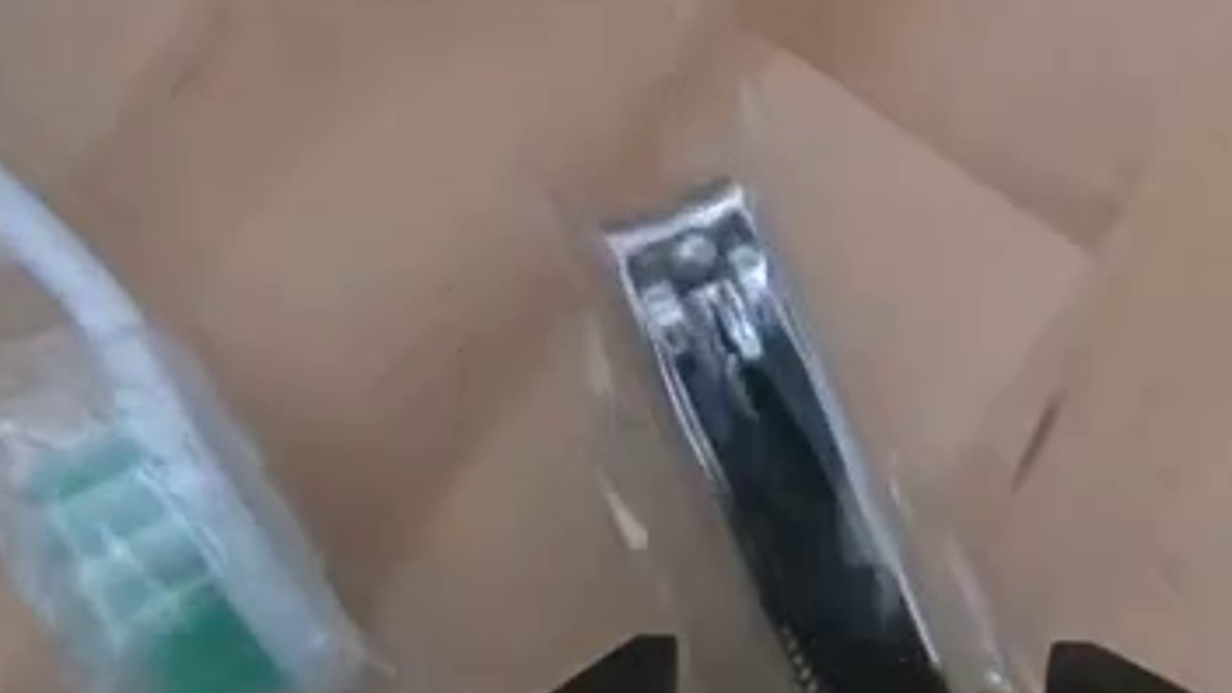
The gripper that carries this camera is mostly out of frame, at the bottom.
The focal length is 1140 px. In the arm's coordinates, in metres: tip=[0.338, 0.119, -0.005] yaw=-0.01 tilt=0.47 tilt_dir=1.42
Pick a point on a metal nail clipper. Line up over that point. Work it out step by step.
Metal nail clipper: pixel (806, 600)
Going straight down, the gripper lands at: (882, 677)
Gap right in the image: about -0.008 m
Gap up in the image: about 0.008 m
Image right, in the arm's axes = (cos(yaw), sin(yaw)) = (cos(-0.01), sin(-0.01)) = (1.000, -0.010)
Image up, in the arm's axes = (-sin(yaw), cos(yaw)) = (0.010, 1.000)
Move = gap right * image right + gap up * image up = -0.008 * (1.000, -0.010) + 0.008 * (0.010, 1.000) = (-0.008, 0.008) m
New position = tip + move = (0.338, 0.119) + (-0.008, 0.008) = (0.330, 0.127) m
Length of the move = sqrt((-0.008)^2 + 0.008^2) = 0.011 m
Lined up to begin with (within 0.02 m)? 0.011 < 0.02, so yes
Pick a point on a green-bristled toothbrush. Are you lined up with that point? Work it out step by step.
Green-bristled toothbrush: pixel (92, 446)
Going straight down, the gripper lands at: (882, 677)
Gap right in the image: about -0.074 m
Gap up in the image: about 0.021 m
Image right, in the arm's axes = (cos(yaw), sin(yaw)) = (cos(-0.01), sin(-0.01)) = (1.000, -0.010)
Image up, in the arm's axes = (-sin(yaw), cos(yaw)) = (0.010, 1.000)
Move = gap right * image right + gap up * image up = -0.074 * (1.000, -0.010) + 0.021 * (0.010, 1.000) = (-0.074, 0.022) m
New position = tip + move = (0.338, 0.119) + (-0.074, 0.022) = (0.264, 0.141) m
Length of the move = sqrt((-0.074)^2 + 0.022^2) = 0.077 m
Lined up (within 0.02 m)? 0.077 >= 0.02, so no
